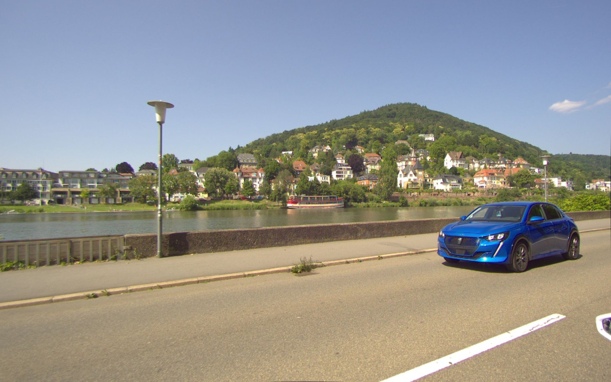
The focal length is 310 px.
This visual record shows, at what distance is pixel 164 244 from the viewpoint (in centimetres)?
840

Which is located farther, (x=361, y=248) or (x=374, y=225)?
(x=374, y=225)

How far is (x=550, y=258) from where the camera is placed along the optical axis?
23.6 feet

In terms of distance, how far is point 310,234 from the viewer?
35.3 feet

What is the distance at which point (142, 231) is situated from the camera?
26.9 ft

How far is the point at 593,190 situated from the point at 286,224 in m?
28.1

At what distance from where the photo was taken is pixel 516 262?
6.84m

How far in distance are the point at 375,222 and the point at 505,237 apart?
5.58 meters

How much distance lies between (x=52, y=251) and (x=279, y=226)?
5801 millimetres

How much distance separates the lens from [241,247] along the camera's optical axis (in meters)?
9.27

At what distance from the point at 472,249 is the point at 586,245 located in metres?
3.16

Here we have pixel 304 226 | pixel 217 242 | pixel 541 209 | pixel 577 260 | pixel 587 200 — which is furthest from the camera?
pixel 587 200

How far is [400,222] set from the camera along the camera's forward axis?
1302cm

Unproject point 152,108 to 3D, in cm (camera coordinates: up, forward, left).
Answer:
(212, 817, 406)

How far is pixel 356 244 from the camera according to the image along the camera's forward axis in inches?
374

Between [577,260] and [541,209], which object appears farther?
[541,209]

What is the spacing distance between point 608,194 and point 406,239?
90.3ft

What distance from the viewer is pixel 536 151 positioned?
19553 millimetres

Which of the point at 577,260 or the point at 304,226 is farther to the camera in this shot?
the point at 304,226

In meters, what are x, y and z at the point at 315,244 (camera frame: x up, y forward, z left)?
(-1.51, 9.55, -0.23)

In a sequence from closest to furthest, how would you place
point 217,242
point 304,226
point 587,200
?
point 217,242
point 304,226
point 587,200

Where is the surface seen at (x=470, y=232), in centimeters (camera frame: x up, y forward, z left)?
(-94, 776, -402)

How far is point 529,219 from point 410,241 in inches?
143
